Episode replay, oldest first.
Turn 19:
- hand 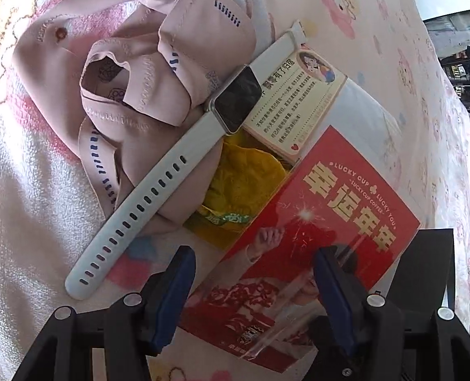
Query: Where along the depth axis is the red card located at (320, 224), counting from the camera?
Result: 12.1 cm
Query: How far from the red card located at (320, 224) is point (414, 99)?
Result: 40.1 cm
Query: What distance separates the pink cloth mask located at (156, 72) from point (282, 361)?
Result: 17.6 cm
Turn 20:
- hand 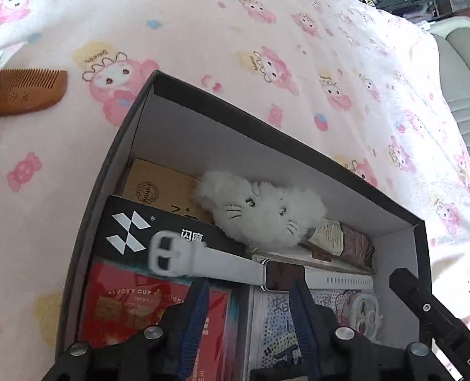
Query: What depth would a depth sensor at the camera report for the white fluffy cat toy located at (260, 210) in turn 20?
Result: 17.2 cm
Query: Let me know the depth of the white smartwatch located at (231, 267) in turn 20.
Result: 15.8 cm
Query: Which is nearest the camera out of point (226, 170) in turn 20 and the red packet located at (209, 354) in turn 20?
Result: The red packet located at (209, 354) in turn 20
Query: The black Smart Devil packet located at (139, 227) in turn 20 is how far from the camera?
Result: 15.1 cm
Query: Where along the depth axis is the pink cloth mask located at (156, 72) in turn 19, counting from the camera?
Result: 9.1 cm
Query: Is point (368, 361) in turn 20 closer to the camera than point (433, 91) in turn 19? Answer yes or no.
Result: Yes
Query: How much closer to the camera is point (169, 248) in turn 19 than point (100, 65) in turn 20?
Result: 7.6 cm
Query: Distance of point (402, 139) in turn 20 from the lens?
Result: 47.5 cm
